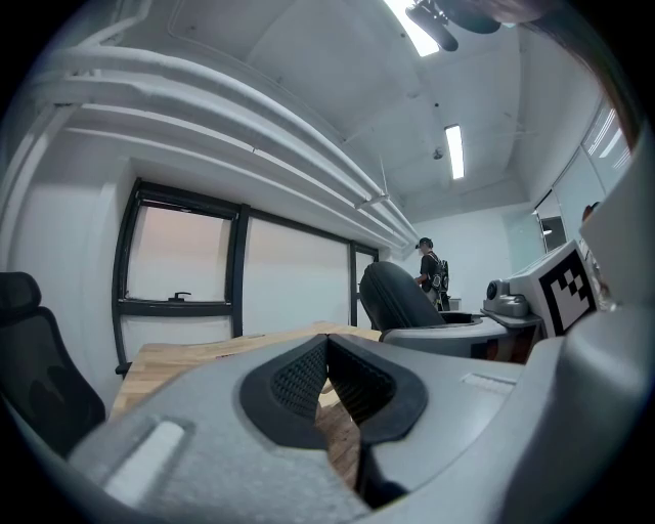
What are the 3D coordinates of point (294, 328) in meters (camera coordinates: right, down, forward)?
(-0.372, 0.750, 1.579)

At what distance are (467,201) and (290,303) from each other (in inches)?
170.70

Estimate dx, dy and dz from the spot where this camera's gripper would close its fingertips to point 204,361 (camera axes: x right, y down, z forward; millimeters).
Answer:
(-566, 409, 396)

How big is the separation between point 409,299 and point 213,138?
135.3 cm

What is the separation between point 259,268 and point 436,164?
362.8 centimetres

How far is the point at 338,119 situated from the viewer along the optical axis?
5.556 feet

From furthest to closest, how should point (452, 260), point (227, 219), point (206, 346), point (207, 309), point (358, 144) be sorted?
point (452, 260) > point (358, 144) > point (227, 219) > point (207, 309) > point (206, 346)

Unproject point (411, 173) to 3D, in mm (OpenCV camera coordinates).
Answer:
(1781, -1834, 2814)

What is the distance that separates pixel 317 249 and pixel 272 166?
111.7 cm

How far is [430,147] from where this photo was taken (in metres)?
2.091

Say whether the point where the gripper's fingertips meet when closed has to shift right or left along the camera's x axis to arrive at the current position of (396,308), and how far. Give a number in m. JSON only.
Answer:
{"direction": "right", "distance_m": 0.052}

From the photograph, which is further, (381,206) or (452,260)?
(452,260)

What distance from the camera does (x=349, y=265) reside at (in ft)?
8.034

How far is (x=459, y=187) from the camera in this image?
295.4cm

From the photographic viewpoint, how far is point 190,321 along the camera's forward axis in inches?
35.11

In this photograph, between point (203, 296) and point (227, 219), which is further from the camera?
point (227, 219)

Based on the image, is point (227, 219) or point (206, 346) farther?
point (227, 219)

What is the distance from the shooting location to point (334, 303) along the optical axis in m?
2.095

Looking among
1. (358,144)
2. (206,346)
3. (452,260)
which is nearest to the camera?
(206,346)

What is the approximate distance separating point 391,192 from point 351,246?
1.845m

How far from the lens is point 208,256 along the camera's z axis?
1.068 meters

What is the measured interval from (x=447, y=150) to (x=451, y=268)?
2432 millimetres

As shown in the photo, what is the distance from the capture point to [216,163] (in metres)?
0.861

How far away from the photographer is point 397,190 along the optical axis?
136.73 inches

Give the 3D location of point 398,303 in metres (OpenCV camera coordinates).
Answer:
(0.062, 0.039, 0.126)

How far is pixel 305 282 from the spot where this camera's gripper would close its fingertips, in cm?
169.7

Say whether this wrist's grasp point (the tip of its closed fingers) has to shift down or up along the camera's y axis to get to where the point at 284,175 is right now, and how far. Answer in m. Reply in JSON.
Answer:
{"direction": "up", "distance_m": 0.799}
